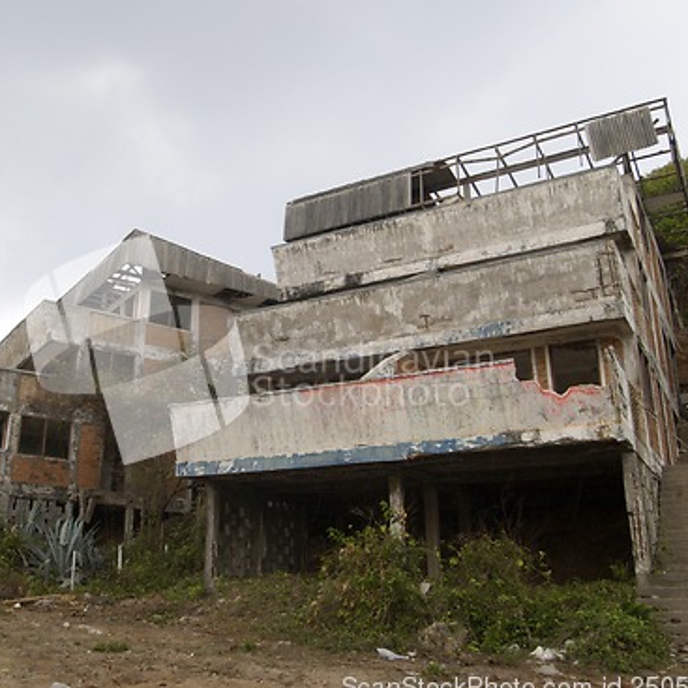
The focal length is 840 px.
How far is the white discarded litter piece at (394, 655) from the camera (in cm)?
1041.4
